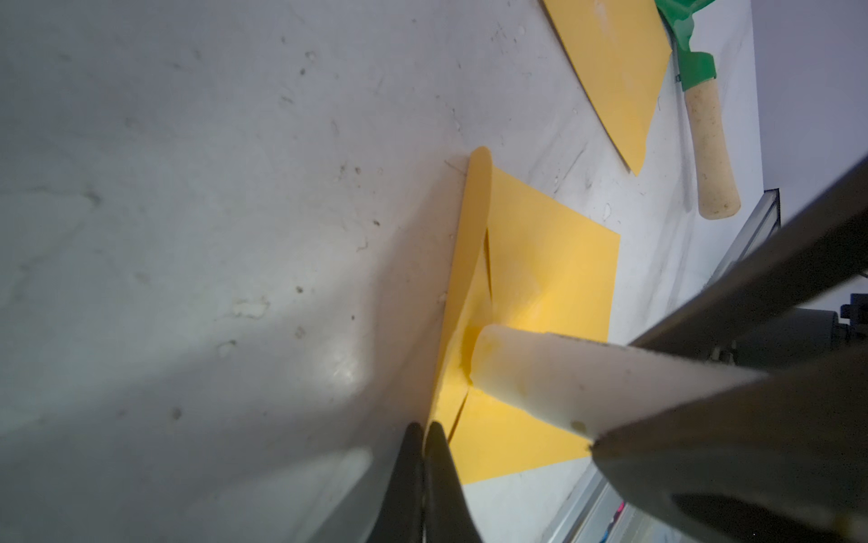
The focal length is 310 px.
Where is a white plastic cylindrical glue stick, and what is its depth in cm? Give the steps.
Pixel: (586, 385)
Edge pixels: (608, 430), (622, 346)
Span in the image = √((622 − 608)² + (430 − 346)²) = 85 px
Actual span ≈ 2.0 cm
Distance from the camera = focal length × actual span ÷ span in the image = 310 × 2.0 ÷ 85 = 7.3 cm
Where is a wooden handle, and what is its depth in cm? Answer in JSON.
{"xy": [715, 182], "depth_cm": 21.4}
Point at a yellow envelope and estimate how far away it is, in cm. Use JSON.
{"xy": [535, 259], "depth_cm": 13.0}
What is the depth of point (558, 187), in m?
0.14
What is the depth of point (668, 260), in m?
0.22
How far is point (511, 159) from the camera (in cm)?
12.2
